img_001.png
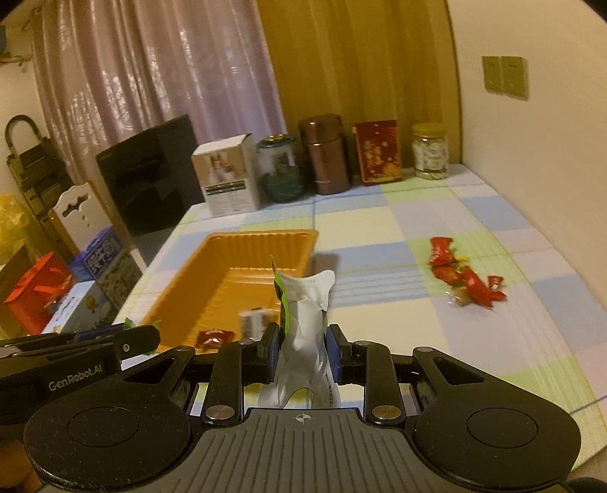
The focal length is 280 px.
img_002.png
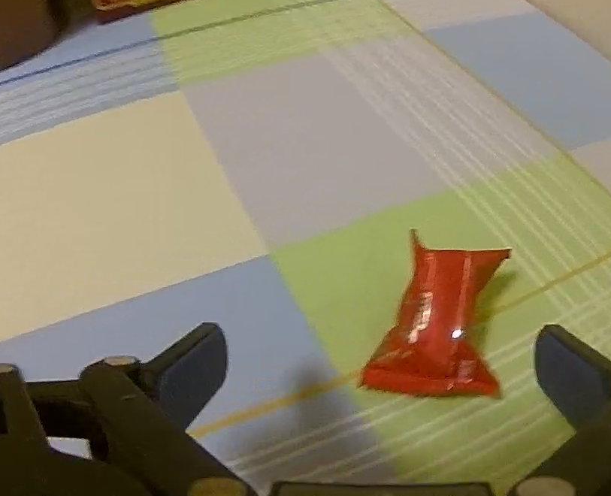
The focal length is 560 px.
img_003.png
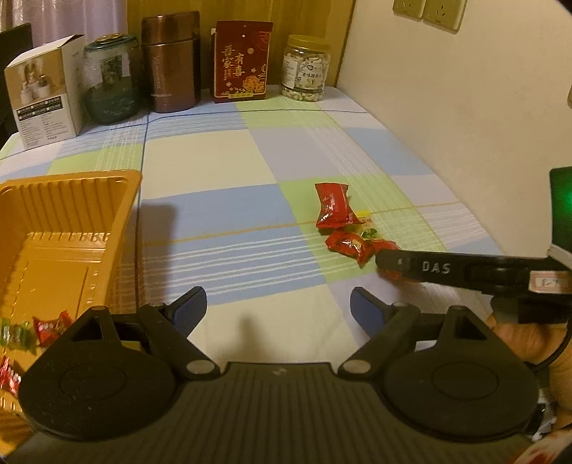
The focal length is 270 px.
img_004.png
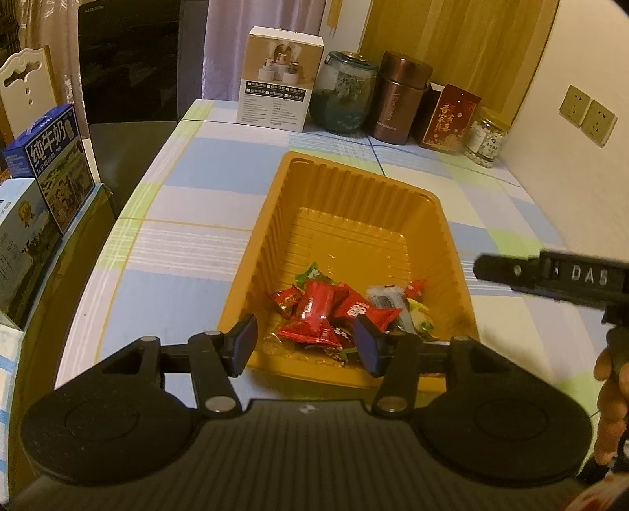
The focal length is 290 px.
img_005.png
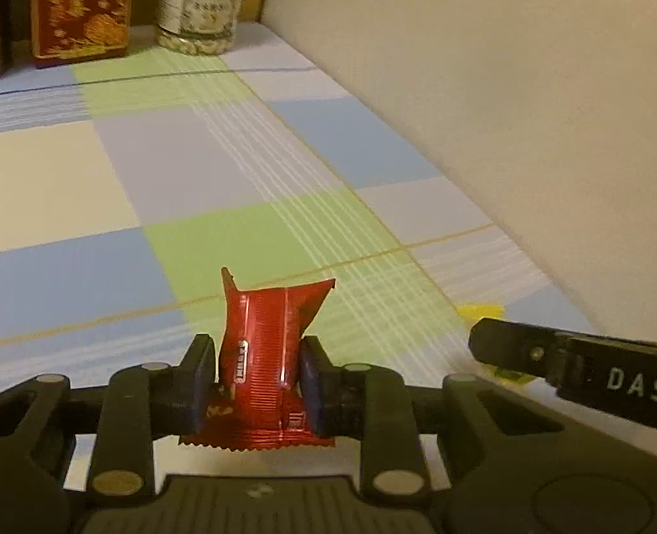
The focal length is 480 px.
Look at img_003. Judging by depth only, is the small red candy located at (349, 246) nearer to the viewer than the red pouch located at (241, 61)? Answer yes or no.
yes

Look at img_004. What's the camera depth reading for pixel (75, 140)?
56.3 cm

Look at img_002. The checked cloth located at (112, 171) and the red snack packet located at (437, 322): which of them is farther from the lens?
the checked cloth

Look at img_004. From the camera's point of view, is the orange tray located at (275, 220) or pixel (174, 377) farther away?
the orange tray located at (275, 220)

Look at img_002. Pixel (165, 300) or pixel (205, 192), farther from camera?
pixel (205, 192)

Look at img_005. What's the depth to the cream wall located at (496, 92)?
39.0 cm

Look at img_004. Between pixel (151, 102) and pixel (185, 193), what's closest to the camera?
pixel (185, 193)

